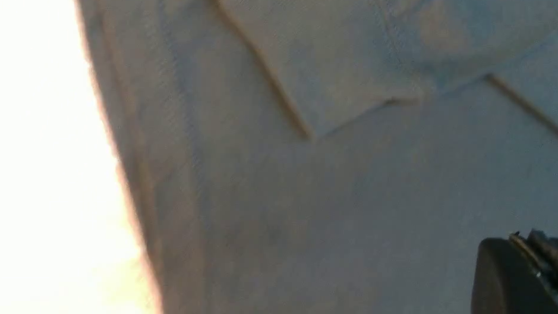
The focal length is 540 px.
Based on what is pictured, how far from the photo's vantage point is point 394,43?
0.239m

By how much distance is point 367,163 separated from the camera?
0.822 feet

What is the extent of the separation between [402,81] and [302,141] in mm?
55

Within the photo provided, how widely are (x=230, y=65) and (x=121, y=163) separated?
0.197 ft

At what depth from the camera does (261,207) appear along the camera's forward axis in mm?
244

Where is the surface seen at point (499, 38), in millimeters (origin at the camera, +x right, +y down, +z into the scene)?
(105, -57, 249)

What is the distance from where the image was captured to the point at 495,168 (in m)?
0.267

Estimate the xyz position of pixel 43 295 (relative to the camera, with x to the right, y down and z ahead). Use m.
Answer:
(-0.097, 0.057, 0.232)

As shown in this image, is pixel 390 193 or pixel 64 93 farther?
pixel 390 193

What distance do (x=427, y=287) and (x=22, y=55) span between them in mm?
213

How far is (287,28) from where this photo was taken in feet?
0.742

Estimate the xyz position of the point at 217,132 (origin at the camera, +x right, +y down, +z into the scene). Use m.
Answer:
(-0.026, -0.010, 0.232)

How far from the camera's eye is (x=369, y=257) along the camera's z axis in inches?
10.36

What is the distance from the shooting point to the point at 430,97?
0.819 ft

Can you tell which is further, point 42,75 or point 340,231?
point 340,231

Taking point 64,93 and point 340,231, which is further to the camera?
point 340,231

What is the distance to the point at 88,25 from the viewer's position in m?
0.211

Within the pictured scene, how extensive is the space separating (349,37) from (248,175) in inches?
2.99

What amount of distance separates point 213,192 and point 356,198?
68 mm

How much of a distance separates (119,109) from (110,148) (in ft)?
0.054

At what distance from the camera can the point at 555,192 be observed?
279 millimetres
